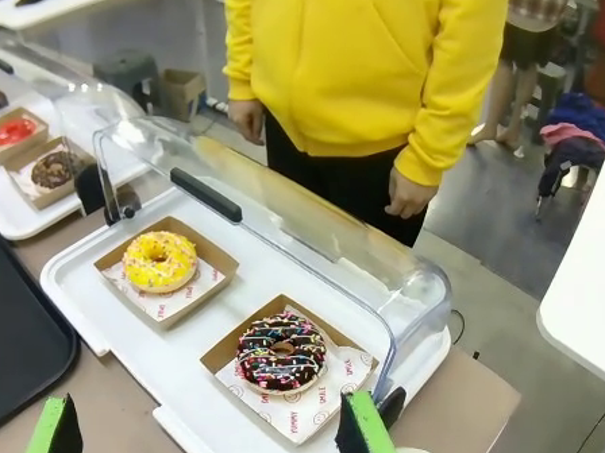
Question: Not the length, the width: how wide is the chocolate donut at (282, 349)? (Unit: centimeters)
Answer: 9.2 centimeters, roughly.

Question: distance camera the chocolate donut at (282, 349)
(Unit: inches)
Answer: Around 19.4 inches.

